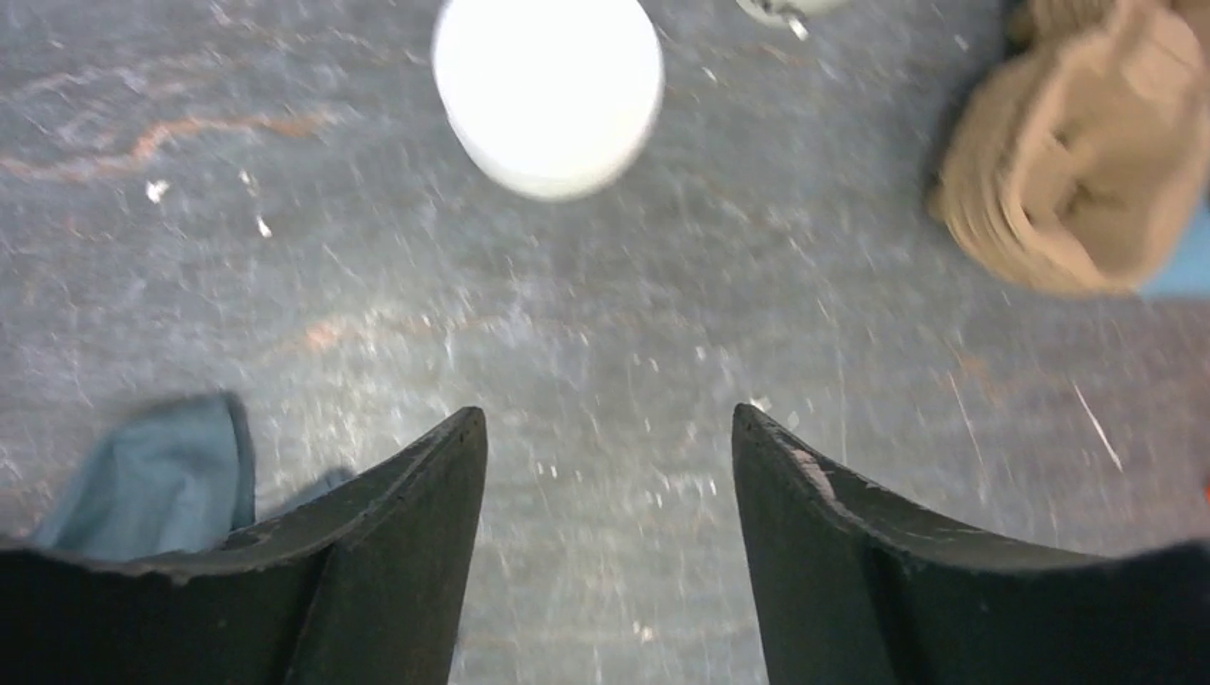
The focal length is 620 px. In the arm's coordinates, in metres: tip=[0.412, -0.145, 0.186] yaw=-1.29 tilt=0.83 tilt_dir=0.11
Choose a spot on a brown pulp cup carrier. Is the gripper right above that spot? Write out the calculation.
Brown pulp cup carrier: pixel (1083, 150)
Where the gripper would land: (548, 357)
Gap right in the picture ≈ 0.274 m
Gap up in the picture ≈ 0.105 m
Picture right, in the arm's axes = (cos(yaw), sin(yaw)) = (cos(-1.29), sin(-1.29)) = (0.277, -0.961)
Picture up, in the arm's axes = (-sin(yaw), cos(yaw)) = (0.961, 0.277)
Move = gap right × picture right + gap up × picture up = 0.274 × (0.277, -0.961) + 0.105 × (0.961, 0.277) = (0.177, -0.234) m
Target = tip + move = (0.412, -0.145) + (0.177, -0.234) = (0.589, -0.379) m
Length of the move = √(0.177² + (-0.234)²) = 0.293 m
Lined up (within 0.02 m)? 0.293 ≥ 0.02, so no
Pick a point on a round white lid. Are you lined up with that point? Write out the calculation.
Round white lid: pixel (550, 93)
Where the gripper would land: (548, 357)
Gap right in the picture ≈ -0.002 m
Gap up in the picture ≈ 0.117 m
Picture right, in the arm's axes = (cos(yaw), sin(yaw)) = (cos(-1.29), sin(-1.29)) = (0.277, -0.961)
Picture up, in the arm's axes = (-sin(yaw), cos(yaw)) = (0.961, 0.277)
Move = gap right × picture right + gap up × picture up = -0.002 × (0.277, -0.961) + 0.117 × (0.961, 0.277) = (0.112, 0.034) m
Target = tip + move = (0.412, -0.145) + (0.112, 0.034) = (0.524, -0.111) m
Length of the move = √(0.112² + 0.034²) = 0.117 m
Lined up (within 0.02 m)? 0.117 ≥ 0.02, so no
